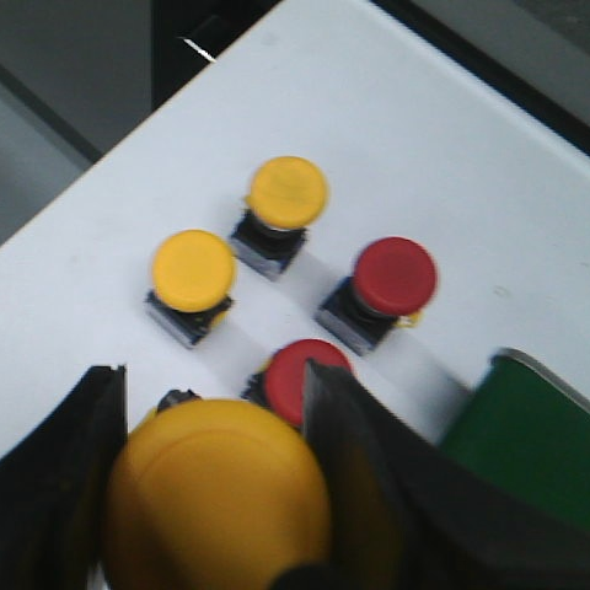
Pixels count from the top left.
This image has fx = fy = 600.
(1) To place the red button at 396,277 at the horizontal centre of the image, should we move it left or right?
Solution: left
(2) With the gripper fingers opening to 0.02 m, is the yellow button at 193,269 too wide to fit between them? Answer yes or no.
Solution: Yes.
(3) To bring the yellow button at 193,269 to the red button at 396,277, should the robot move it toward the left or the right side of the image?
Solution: right
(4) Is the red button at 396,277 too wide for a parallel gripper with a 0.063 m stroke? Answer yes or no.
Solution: No.
